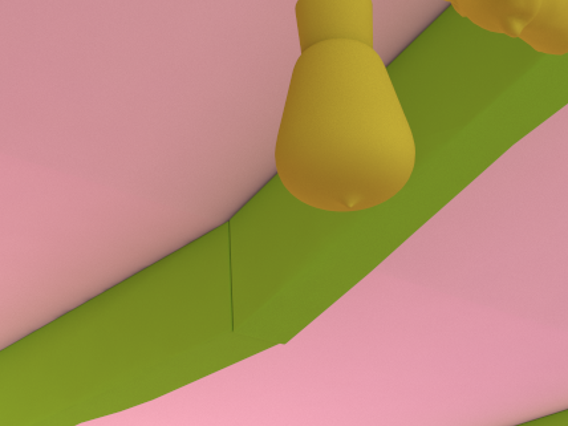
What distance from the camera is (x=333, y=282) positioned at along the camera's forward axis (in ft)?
8.25

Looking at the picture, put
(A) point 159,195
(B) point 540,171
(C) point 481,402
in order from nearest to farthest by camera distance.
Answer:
(A) point 159,195 → (B) point 540,171 → (C) point 481,402

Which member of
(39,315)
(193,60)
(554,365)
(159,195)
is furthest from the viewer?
(554,365)

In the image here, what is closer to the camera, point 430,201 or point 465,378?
point 430,201

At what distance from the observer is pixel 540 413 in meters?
4.33

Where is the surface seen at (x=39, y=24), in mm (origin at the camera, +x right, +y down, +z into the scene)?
(-428, -329, 2161)

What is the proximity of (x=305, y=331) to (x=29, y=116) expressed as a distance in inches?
51.2

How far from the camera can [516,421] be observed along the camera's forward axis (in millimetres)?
4407

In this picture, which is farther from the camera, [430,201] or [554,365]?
[554,365]

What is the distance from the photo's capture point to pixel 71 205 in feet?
8.56

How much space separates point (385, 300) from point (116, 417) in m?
1.29

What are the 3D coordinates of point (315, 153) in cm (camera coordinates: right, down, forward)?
(2, -4, 82)

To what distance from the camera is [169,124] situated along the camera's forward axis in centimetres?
243

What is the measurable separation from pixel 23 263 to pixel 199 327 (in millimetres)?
486

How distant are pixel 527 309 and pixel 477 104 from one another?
4.28 ft

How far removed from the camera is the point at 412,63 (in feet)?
7.74

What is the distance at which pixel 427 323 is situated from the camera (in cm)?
338

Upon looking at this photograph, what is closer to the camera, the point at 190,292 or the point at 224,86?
the point at 224,86

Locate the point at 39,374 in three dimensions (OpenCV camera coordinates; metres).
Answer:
(-0.65, 0.43, 3.19)

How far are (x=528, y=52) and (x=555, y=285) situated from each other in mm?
1300

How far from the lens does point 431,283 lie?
123 inches

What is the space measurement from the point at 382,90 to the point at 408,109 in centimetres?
151

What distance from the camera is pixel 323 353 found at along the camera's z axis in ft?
11.7
